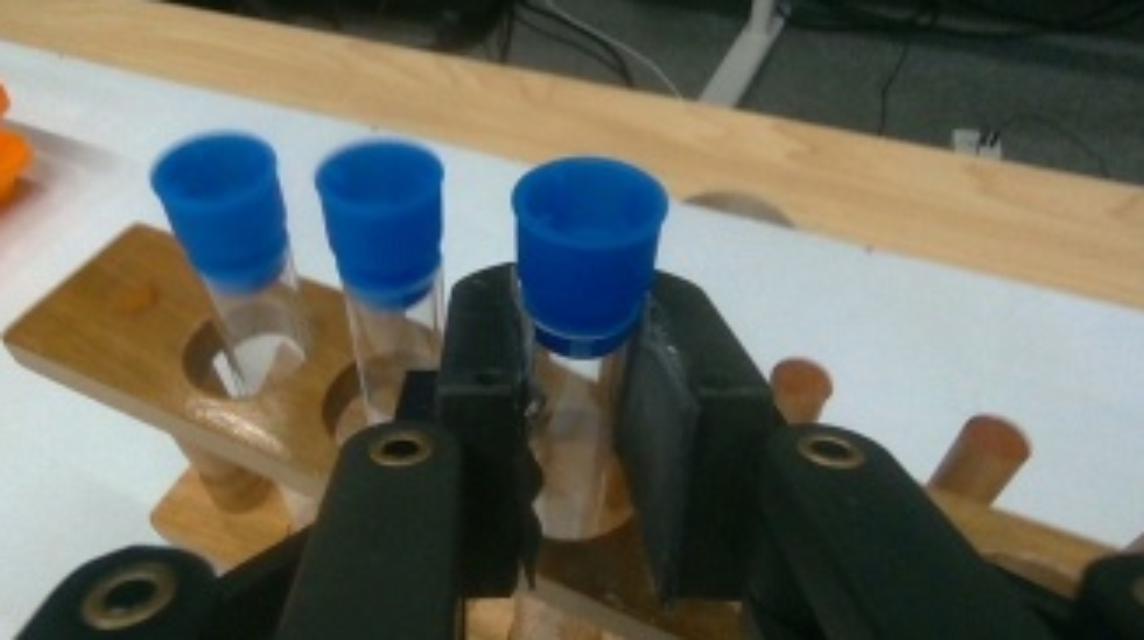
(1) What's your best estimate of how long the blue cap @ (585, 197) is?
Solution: The estimate for the length of the blue cap @ (585, 197) is 1.8 cm.
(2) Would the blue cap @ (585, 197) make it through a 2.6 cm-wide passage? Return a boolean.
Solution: true
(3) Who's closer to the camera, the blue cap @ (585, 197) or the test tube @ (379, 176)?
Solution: Depth-wise, of the blue cap @ (585, 197) and the test tube @ (379, 176), the nearer is the blue cap.
